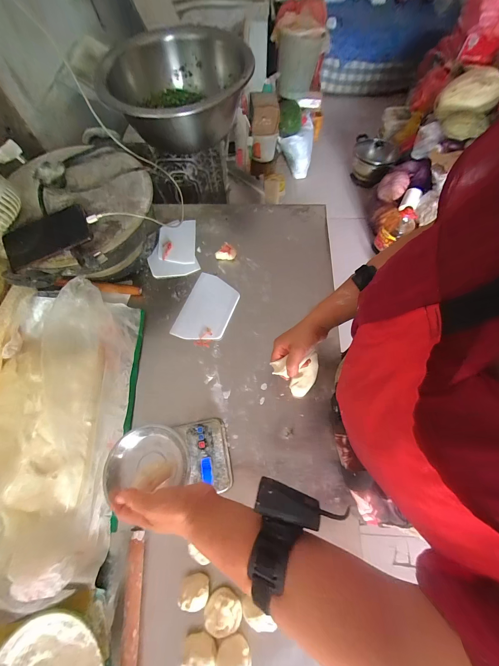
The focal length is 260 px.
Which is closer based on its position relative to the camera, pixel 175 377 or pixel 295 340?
pixel 295 340

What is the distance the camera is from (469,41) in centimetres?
158.2

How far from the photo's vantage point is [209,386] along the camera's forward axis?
594 millimetres

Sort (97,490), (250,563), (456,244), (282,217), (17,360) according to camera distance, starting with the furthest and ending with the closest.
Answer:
(282,217), (17,360), (97,490), (250,563), (456,244)

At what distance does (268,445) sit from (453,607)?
1.291 ft

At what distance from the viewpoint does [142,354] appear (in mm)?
622

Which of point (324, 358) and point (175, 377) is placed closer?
point (175, 377)

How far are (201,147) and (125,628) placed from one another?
3.682 feet

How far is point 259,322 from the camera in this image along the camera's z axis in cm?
65.1

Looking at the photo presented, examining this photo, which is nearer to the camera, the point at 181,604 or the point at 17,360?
the point at 181,604

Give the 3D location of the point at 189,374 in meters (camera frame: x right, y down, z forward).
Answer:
(-0.143, 0.097, 0.607)

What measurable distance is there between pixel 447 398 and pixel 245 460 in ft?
1.475

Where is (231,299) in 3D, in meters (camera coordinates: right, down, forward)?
(-0.047, -0.089, 0.673)

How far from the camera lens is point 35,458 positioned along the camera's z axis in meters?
0.480

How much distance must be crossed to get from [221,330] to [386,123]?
2.504 m

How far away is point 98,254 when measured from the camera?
500 mm

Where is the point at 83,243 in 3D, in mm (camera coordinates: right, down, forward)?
(-318, -172, 489)

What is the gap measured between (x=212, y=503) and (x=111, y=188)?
62.1 cm

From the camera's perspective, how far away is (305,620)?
21.5cm

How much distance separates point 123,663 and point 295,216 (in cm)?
102.7

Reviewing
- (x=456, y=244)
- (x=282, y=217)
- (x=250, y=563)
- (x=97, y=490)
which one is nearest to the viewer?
(x=456, y=244)

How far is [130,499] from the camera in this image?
0.309 metres

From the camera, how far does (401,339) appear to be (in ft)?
0.702
